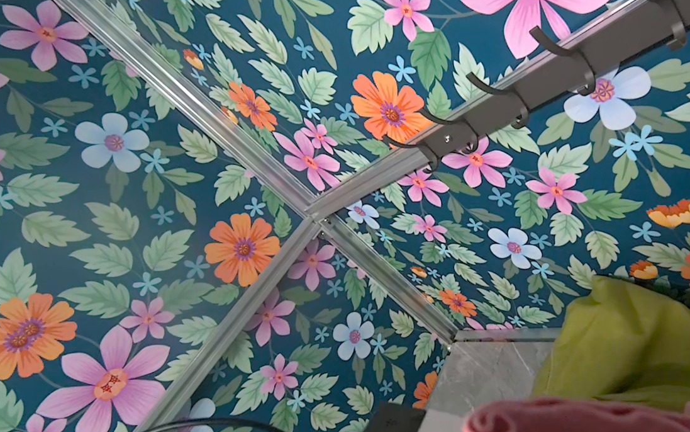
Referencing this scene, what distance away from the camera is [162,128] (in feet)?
2.67

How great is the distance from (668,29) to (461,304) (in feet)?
2.15

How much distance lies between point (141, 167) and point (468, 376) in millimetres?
650

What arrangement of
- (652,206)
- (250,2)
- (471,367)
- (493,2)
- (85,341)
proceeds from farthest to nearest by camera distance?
(471,367) → (85,341) → (250,2) → (652,206) → (493,2)

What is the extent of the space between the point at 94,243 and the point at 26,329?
0.12 m

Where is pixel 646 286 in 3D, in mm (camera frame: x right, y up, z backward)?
(407, -91, -489)

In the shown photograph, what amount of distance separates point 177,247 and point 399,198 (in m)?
0.37

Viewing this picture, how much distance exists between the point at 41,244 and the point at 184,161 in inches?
8.34

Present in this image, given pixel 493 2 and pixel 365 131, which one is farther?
pixel 365 131

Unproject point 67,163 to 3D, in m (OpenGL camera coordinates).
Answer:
(-0.381, 0.070, -0.753)

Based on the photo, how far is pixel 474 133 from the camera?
0.44 metres

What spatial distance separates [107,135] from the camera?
30.66 inches

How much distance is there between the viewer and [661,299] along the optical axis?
0.43m

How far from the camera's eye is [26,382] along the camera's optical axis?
2.265 ft

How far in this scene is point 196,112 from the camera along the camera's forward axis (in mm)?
819

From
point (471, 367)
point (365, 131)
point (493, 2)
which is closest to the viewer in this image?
point (493, 2)

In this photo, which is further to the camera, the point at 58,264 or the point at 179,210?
the point at 179,210

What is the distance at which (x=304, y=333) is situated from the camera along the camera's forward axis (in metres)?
0.85

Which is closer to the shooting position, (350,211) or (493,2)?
(493,2)

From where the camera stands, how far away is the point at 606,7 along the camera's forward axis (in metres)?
0.31

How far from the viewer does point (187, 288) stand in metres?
0.78

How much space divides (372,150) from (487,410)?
0.58m

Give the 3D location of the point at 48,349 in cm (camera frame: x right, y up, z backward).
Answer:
(-38.1, -17.0, -70.5)
